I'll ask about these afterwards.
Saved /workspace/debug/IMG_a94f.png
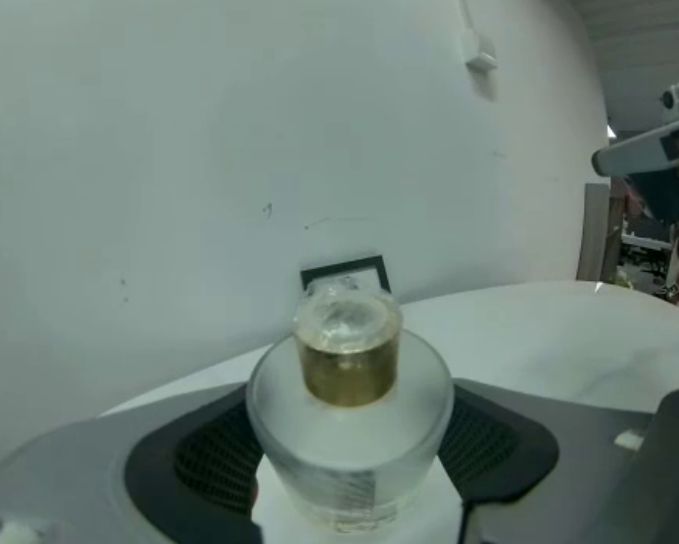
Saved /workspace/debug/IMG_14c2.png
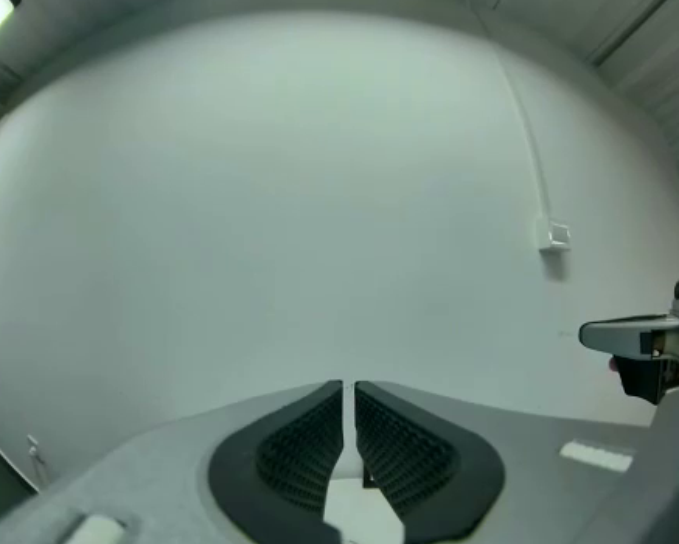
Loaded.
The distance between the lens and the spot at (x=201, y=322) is 0.47 m.
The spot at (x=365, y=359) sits 0.47 m from the camera.
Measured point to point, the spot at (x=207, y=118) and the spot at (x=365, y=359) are 0.74 m apart.
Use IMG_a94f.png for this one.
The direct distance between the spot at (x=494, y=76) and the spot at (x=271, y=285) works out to 0.77 m.
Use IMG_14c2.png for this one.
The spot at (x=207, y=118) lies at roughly 0.53 m from the camera.
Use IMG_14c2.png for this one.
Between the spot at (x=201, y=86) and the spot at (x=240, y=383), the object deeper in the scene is the spot at (x=201, y=86).
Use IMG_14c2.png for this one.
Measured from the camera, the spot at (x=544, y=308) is 0.48 m away.
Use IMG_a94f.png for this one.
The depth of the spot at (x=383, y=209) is 0.42 m.
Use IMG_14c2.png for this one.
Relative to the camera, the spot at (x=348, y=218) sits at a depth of 0.50 m.
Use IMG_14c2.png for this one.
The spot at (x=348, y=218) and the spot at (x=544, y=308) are 0.55 m apart.
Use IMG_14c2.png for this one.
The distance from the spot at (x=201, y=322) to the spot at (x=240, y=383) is 0.16 m.
